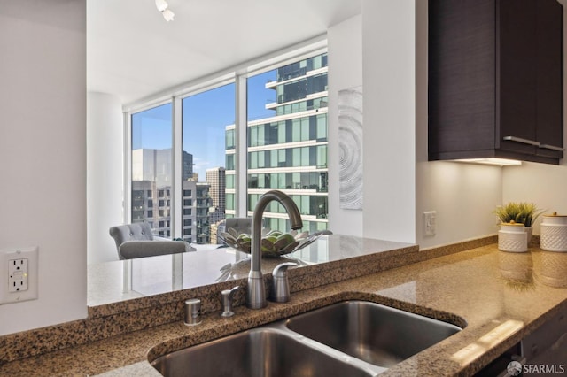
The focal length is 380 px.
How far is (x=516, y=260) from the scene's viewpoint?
72.6 inches

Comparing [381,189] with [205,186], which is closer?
[381,189]

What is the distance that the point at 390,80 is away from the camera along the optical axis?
1.91 m

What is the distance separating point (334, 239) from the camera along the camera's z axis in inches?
78.2

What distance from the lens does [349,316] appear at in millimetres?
1269

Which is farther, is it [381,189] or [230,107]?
[230,107]

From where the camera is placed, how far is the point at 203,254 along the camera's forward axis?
1.57 metres

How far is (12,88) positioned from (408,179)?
1.57 meters

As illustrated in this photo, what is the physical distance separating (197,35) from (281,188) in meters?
1.79

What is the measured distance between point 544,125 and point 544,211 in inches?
22.7

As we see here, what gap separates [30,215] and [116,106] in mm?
6052

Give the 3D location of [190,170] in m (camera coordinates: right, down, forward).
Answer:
(-1.37, -0.27, 5.63)

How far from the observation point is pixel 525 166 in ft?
7.93

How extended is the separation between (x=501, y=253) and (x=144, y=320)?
6.09 ft

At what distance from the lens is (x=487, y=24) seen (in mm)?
1725

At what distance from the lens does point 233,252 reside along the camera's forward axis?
163 centimetres

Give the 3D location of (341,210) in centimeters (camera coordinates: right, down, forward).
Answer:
(53, 20, 347)

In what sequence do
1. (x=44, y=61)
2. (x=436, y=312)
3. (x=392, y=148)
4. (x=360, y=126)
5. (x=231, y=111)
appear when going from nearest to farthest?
1. (x=44, y=61)
2. (x=436, y=312)
3. (x=392, y=148)
4. (x=360, y=126)
5. (x=231, y=111)

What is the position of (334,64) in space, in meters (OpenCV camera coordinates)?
(0.48, -1.16, 3.54)

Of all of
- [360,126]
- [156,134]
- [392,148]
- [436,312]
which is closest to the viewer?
[436,312]

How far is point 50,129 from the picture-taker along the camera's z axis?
80 cm

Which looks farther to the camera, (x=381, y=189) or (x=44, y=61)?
(x=381, y=189)

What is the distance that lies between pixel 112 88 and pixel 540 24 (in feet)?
17.6
